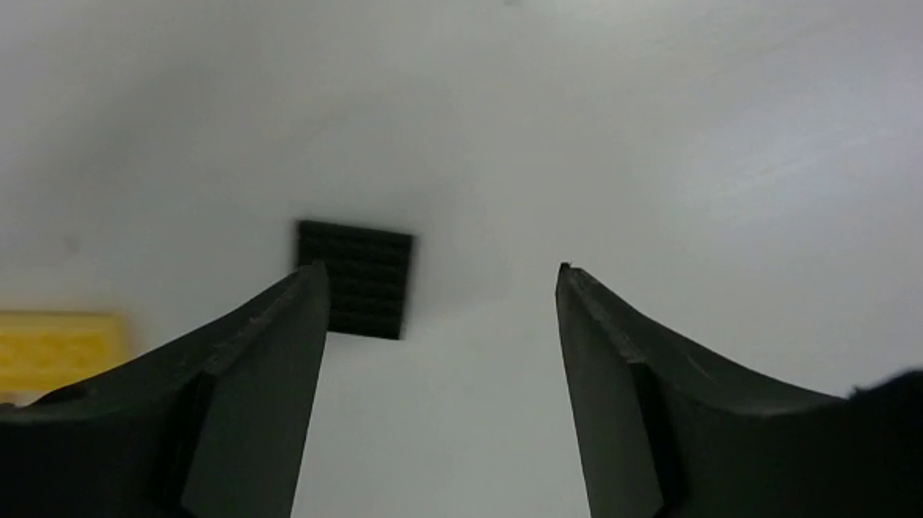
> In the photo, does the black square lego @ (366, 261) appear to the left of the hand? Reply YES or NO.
YES
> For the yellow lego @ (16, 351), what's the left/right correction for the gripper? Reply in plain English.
Approximately 18.0 cm left.
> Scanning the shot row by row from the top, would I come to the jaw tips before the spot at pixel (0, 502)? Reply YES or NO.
YES.
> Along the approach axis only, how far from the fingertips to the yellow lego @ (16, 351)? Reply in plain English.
I'd say 3.4 cm.
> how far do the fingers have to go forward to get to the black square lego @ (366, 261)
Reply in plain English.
Roughly 6.0 cm.
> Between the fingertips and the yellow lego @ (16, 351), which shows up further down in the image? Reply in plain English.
In the image, the yellow lego @ (16, 351) appears further down.
